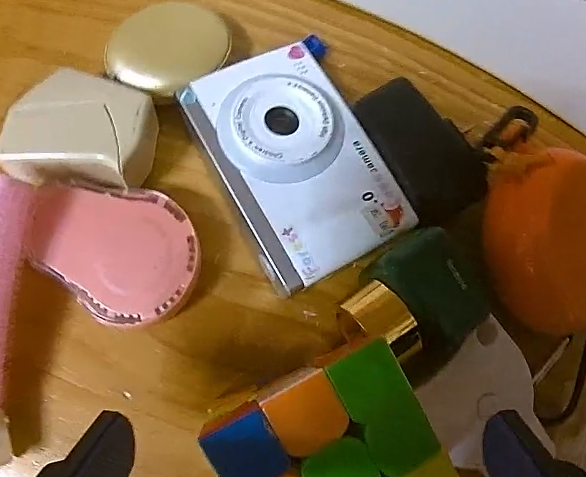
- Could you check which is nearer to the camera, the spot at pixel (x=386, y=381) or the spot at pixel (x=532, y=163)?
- That would be the spot at pixel (x=386, y=381).
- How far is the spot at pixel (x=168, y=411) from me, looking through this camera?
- Its depth is about 15.6 cm.
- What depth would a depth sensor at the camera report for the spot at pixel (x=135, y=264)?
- That's 15.2 cm.
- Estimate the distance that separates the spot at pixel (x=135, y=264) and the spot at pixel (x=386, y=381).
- Somewhere around 9.5 cm.
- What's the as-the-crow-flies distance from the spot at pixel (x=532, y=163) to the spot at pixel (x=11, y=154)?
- About 20.3 cm.
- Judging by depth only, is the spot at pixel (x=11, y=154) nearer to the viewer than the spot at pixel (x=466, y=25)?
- Yep.
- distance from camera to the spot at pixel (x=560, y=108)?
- 20.3 cm or so.
